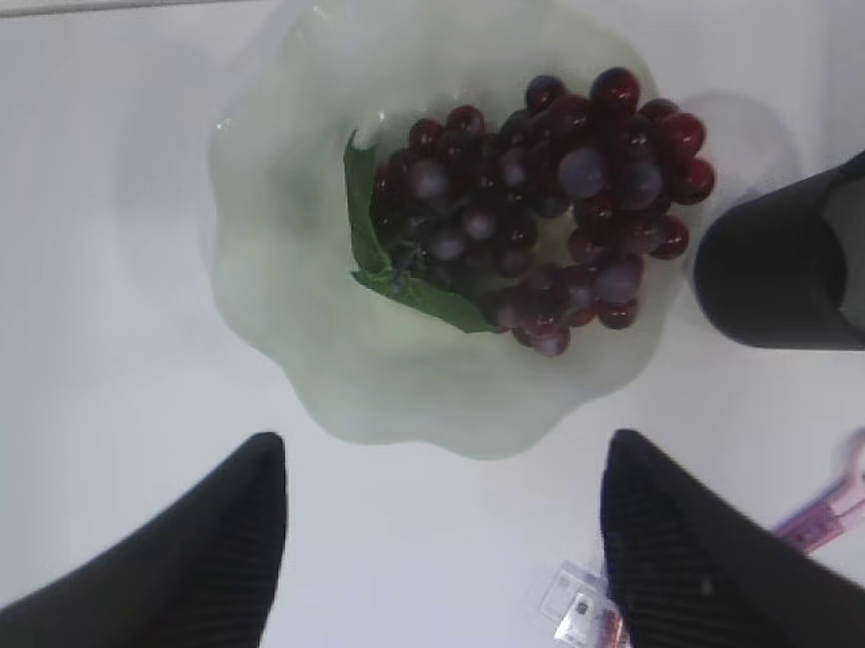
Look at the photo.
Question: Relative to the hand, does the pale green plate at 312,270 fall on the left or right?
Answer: left

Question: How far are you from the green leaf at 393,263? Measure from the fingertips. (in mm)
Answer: 186 millimetres

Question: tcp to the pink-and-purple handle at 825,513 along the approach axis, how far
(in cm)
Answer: 18.7 centimetres

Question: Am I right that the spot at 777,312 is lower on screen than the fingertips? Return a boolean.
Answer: false

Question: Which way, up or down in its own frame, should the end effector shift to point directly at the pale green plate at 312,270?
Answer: down

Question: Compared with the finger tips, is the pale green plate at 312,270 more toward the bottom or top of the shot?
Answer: top

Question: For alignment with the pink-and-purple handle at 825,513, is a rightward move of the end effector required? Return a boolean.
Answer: true

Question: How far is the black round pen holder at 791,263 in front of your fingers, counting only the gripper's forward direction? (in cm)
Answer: 15.7 centimetres

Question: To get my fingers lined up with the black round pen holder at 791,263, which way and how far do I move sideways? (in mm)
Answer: right 140 millimetres

